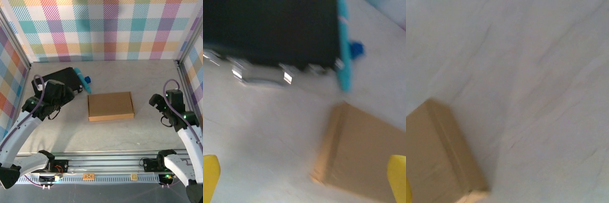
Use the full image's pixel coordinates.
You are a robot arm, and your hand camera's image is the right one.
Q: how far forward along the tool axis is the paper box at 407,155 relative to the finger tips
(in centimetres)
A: That'd be 18.1 centimetres.
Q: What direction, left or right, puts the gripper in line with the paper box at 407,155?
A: Looks like left.
